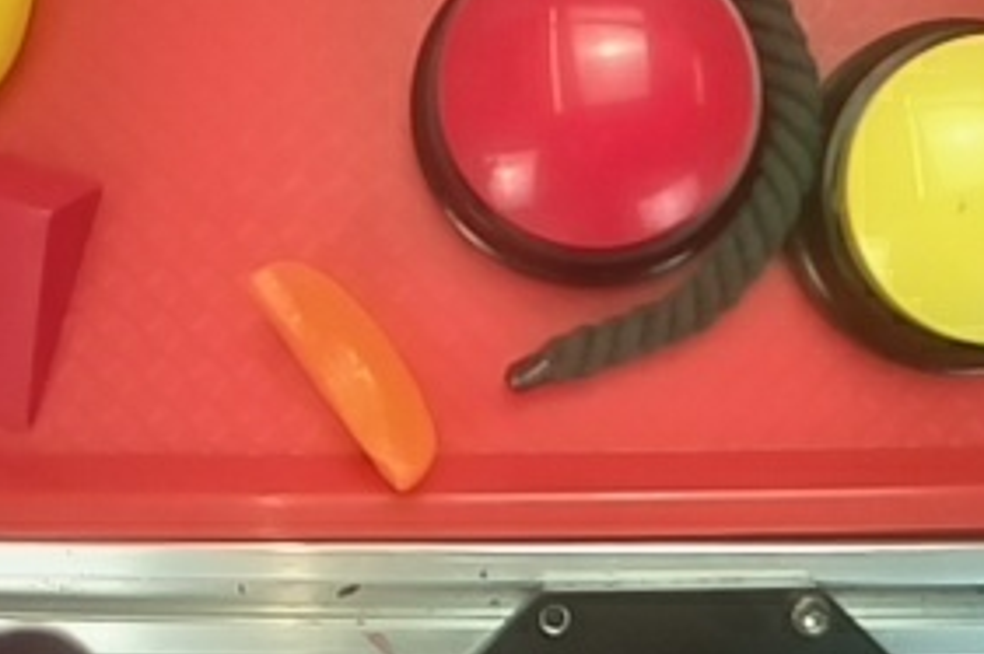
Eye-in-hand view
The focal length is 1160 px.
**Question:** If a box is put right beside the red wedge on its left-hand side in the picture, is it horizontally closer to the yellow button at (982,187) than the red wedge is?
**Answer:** no

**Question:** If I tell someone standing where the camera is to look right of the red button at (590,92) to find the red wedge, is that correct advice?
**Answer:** no

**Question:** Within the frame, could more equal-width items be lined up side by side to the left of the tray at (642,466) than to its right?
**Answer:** yes

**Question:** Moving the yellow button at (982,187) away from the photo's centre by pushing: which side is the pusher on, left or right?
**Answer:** left

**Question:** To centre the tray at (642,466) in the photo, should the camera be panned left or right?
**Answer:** right

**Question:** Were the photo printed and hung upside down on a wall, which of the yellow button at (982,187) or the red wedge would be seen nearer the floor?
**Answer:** the yellow button

